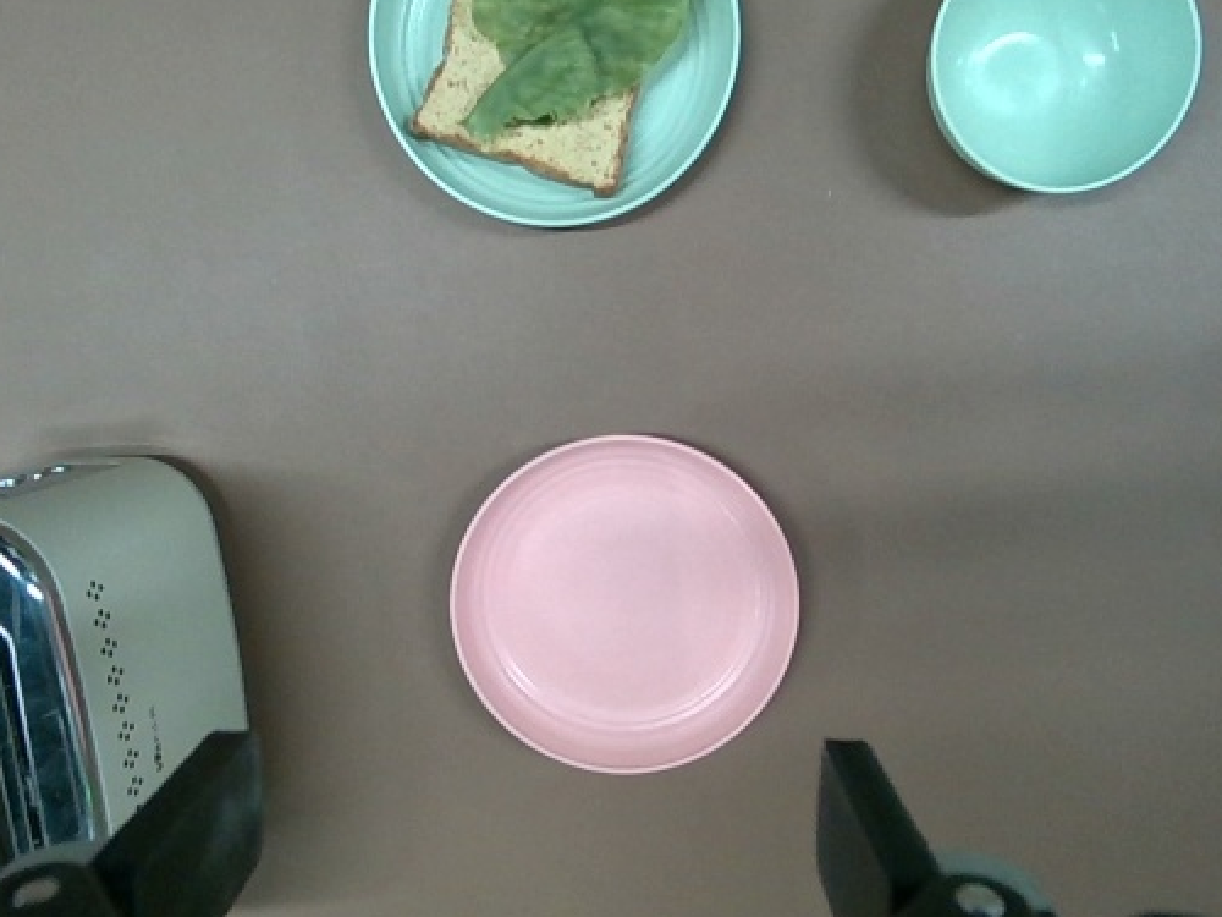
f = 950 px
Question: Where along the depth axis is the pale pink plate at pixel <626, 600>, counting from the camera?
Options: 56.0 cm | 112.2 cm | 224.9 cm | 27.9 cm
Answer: 56.0 cm

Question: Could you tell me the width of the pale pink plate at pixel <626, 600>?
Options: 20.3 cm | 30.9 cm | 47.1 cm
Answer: 20.3 cm

